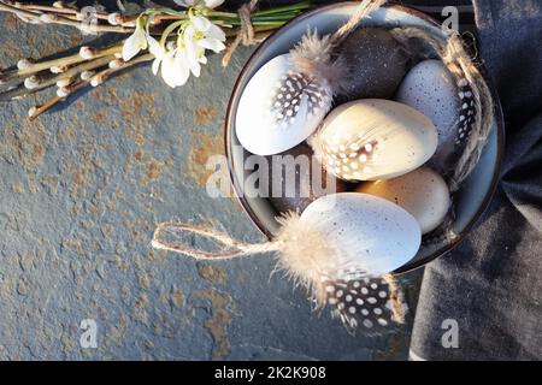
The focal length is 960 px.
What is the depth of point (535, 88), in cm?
48.1
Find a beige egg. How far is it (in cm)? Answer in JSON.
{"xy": [373, 140], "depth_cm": 43.6}
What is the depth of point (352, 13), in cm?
45.7
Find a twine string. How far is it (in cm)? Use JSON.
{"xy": [478, 94], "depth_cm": 44.3}
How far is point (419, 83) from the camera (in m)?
0.460
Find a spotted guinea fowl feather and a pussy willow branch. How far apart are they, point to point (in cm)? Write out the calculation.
Spotted guinea fowl feather: at (296, 95), depth: about 44.2 cm
Pussy willow branch: at (86, 83), depth: about 52.3 cm
Difference across the image: about 11.4 cm
Depth difference = 52.3 - 44.2 = 8.1 cm
Distance = sqrt(difference across the image^2 + depth difference^2) = sqrt(11.4^2 + 8.1^2) = 14.0 cm
